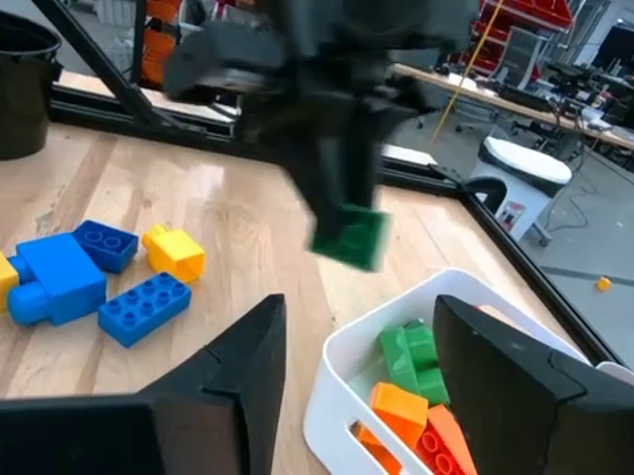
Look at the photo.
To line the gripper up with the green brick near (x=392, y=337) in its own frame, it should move 1.6 inches to the right and 5.1 inches down.
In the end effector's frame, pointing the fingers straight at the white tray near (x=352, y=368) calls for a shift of 0.4 inches to the right and 6.0 inches down.
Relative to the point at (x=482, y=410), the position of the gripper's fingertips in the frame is higher.
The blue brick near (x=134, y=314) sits 9.9 inches from the gripper's fingertips.
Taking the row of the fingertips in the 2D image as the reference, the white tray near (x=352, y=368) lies below it.
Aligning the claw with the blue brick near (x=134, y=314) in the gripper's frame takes 5.8 inches to the left and 4.1 inches down.
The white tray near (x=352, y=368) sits 9.3 inches from the gripper's fingertips.
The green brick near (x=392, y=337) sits 9.1 inches from the gripper's fingertips.
